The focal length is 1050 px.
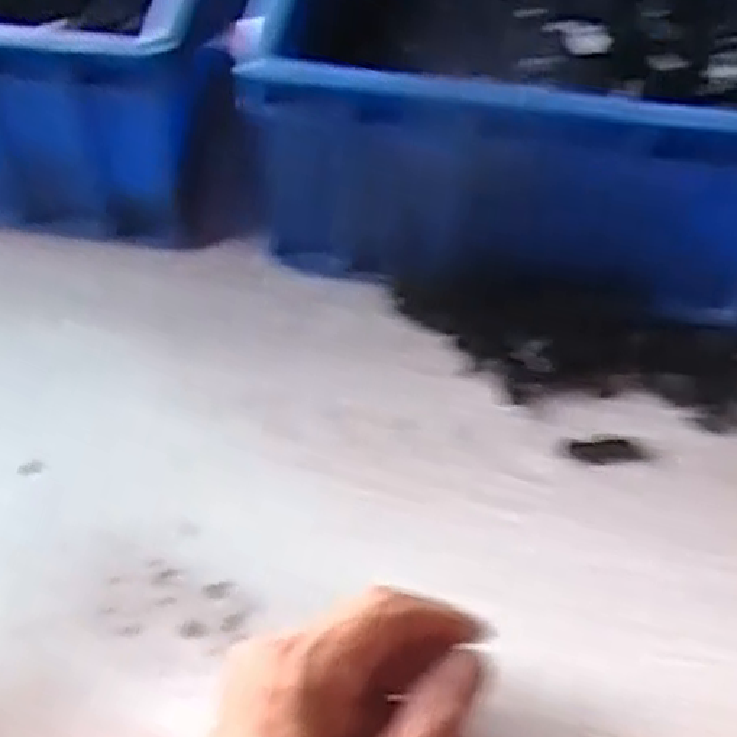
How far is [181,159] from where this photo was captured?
0.538m

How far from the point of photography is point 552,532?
0.463 m

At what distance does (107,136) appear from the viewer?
0.510 meters

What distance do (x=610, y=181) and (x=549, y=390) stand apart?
0.326ft

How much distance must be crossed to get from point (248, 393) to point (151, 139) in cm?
13.5

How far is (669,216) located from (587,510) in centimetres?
13.3

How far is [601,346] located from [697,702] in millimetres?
171

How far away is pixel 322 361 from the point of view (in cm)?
51.3

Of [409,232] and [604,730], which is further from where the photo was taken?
[409,232]

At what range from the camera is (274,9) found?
1.535 ft

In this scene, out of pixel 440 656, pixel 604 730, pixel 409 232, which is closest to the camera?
pixel 440 656

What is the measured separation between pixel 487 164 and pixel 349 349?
0.111 metres

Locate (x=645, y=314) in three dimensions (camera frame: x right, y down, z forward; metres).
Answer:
(0.129, -0.024, 0.513)

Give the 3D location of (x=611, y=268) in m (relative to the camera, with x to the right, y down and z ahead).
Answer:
(0.111, -0.044, 0.501)

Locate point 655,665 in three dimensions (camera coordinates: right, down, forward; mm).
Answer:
(118, 123, 435)

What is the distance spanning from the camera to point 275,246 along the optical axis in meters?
0.552

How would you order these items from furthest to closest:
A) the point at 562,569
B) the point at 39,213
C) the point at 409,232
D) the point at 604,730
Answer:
the point at 39,213, the point at 409,232, the point at 562,569, the point at 604,730

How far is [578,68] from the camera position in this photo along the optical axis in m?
0.586

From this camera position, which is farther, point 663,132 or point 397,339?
point 397,339

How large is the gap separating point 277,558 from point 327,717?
4.78 inches

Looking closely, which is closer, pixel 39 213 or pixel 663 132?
pixel 663 132

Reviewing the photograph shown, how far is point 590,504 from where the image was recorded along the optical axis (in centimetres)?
47.5

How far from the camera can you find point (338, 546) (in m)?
0.450
